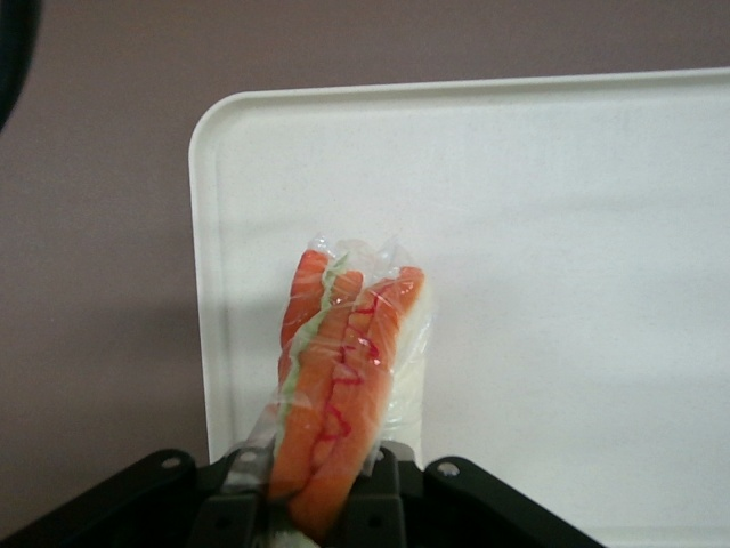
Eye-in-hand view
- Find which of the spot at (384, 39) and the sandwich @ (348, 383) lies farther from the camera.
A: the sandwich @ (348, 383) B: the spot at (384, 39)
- B: the spot at (384, 39)
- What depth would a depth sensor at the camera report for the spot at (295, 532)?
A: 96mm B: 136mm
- A: 96mm
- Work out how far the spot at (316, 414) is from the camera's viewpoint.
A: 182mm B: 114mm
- B: 114mm
